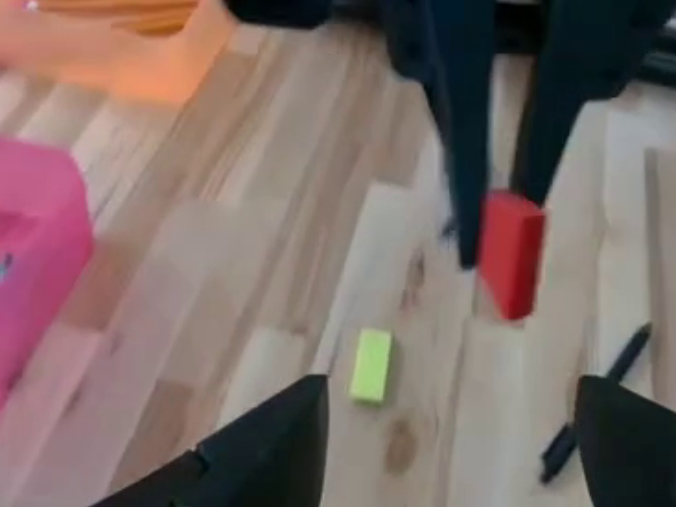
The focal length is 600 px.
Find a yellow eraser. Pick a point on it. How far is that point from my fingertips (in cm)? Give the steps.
Where the fingertips would meet: at (464, 407), depth ≈ 11.0 cm
Yellow eraser: at (371, 365), depth ≈ 38.2 cm
Forward = object depth − fingertip depth = 38.2 − 11.0 = 27.2 cm
Right of the fingertips ≈ -3.5 cm
Down from the fingertips ≈ 2.1 cm
Distance = √(forward² + right² + down²) = √(27.2² + (-3.5)² + 2.1²) = 27.5 cm
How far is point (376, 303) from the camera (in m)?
0.41
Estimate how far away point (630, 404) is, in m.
0.09
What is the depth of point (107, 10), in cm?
53.6
